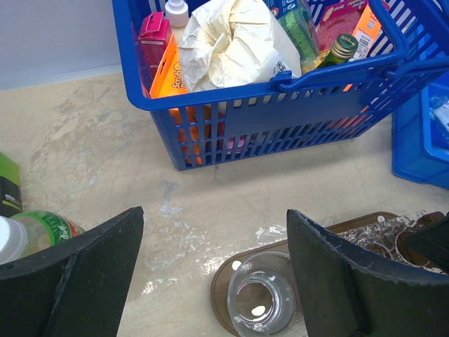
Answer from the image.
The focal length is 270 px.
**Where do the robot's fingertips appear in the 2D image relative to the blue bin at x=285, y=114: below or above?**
below

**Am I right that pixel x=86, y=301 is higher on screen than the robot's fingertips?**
no

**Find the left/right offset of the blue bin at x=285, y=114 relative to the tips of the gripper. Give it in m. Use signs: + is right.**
+0.077

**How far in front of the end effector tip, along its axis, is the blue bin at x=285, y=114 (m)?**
0.186

